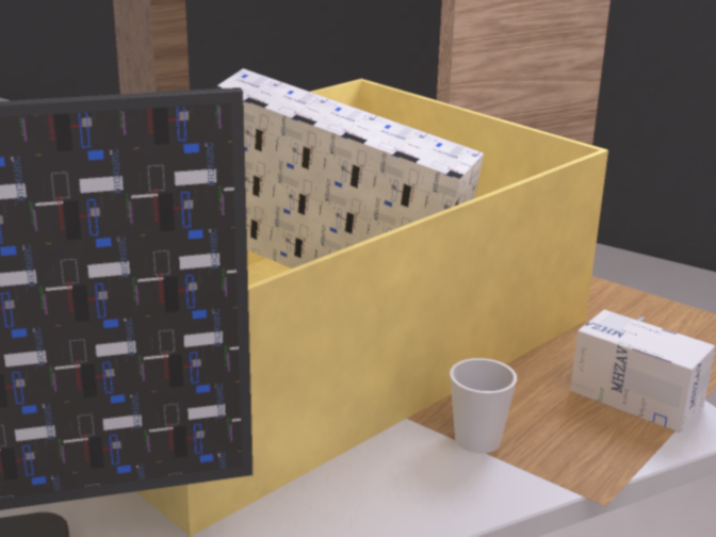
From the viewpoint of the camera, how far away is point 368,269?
3.231 ft

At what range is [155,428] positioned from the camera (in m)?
0.833

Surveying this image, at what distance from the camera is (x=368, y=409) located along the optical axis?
1.056 meters

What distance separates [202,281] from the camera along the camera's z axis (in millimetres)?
790

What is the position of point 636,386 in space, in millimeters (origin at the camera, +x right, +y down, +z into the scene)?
(289, 122, 1111)

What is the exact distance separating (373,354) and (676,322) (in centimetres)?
46.9

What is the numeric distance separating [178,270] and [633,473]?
1.677 feet

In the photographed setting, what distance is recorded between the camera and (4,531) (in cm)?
91.6

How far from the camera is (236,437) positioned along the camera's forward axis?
2.811 ft

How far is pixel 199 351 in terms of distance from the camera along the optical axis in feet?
2.671

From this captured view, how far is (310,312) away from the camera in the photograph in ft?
3.109

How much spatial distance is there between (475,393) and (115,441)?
358 mm

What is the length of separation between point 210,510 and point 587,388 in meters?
0.441

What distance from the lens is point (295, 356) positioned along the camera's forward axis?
95.3 centimetres

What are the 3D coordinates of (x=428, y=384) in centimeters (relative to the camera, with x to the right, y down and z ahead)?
(7.4, 12.1, 111.7)

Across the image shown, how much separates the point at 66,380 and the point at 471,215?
0.457 m

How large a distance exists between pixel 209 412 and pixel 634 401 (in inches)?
19.43

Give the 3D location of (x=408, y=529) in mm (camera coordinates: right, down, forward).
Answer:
(45, 233, 950)
